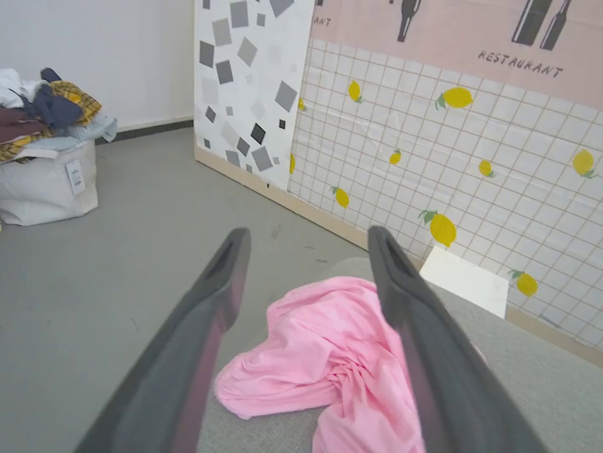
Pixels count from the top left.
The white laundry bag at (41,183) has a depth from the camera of 35 inches.
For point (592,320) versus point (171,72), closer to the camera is point (592,320).
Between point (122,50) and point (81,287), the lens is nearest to point (81,287).
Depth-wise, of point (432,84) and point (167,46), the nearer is point (432,84).
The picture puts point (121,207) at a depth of 44 inches.
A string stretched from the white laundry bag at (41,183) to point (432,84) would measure 46 inches.
